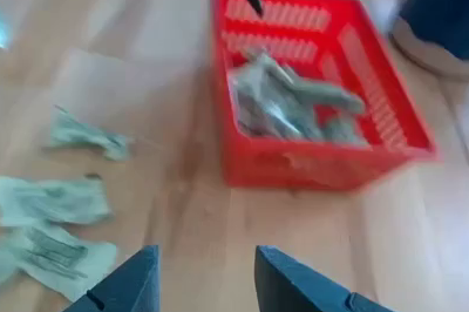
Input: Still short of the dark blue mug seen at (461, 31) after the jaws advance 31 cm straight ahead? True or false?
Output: false
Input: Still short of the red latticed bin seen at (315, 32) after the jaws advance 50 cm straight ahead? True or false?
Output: false
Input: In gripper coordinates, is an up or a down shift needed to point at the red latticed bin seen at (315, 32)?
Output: The gripper should go up.
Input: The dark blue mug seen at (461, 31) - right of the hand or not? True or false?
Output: true
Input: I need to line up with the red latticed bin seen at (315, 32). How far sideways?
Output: Should be 9.4 cm to the right.
